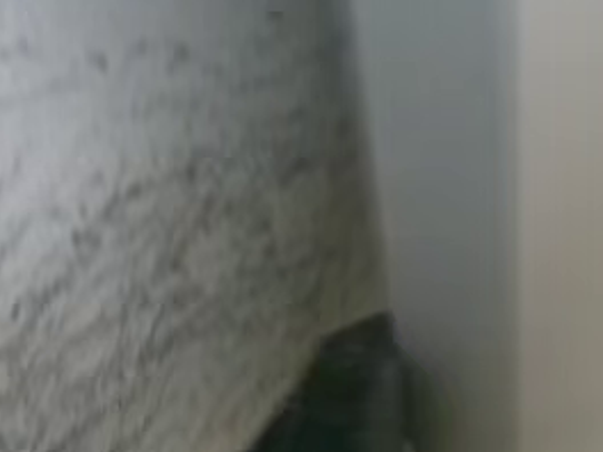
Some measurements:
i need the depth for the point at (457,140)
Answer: 2.6 inches
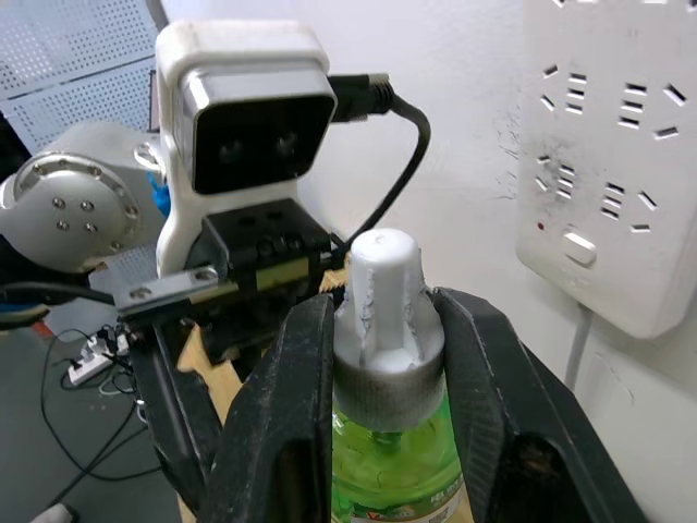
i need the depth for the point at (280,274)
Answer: 5.7 inches
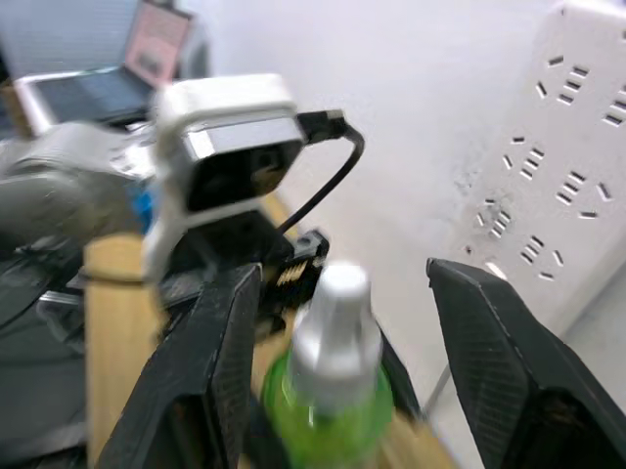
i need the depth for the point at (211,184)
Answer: 5.4 inches
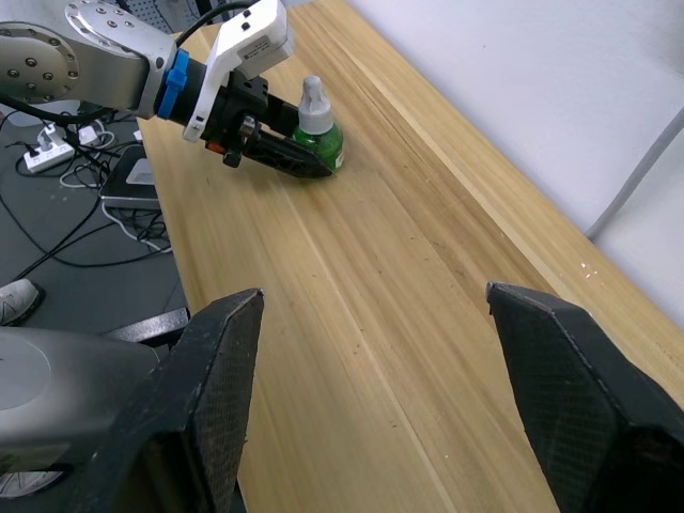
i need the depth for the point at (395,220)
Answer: 13.6 inches
